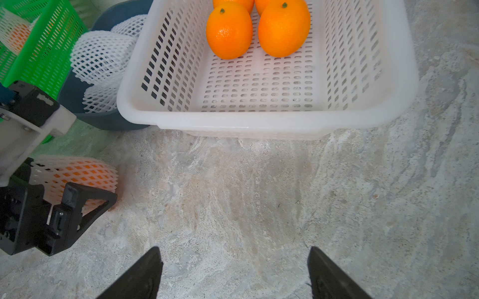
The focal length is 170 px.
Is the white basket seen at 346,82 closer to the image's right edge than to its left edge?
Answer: yes
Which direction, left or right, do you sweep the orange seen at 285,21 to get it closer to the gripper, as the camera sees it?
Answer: left
